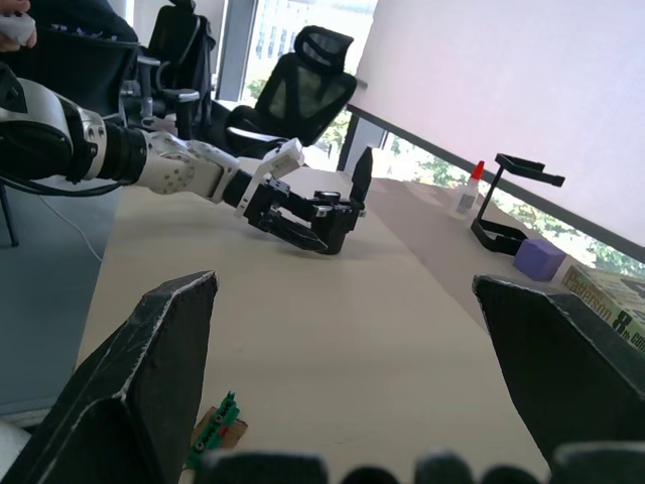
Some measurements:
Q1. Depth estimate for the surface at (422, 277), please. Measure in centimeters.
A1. 52 cm.

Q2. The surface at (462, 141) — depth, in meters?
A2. 1.15 m.

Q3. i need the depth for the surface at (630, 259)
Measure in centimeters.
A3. 82 cm.

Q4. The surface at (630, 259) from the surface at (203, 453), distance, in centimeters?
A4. 93 cm.

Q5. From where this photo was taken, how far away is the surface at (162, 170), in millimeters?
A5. 428 mm.

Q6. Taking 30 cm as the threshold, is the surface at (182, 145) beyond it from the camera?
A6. Yes.

